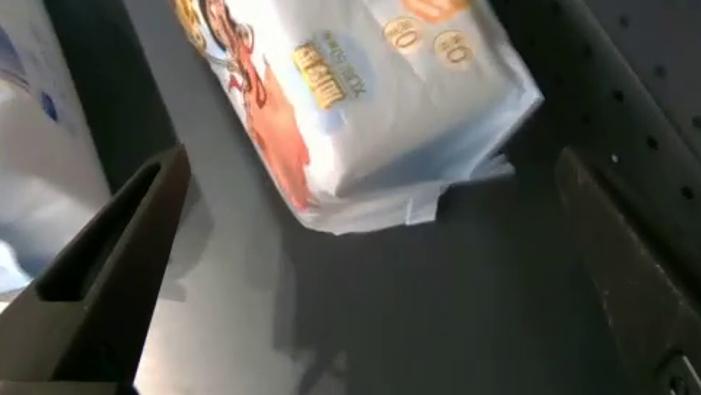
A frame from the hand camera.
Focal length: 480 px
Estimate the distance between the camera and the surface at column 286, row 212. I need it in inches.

8.4

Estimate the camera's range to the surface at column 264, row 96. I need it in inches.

6.0

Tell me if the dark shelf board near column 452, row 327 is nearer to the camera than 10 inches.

yes

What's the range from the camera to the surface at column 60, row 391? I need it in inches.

2.6

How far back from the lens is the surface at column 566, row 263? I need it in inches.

8.8

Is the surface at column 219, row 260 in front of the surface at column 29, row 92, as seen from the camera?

no

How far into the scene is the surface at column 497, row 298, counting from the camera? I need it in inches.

8.5

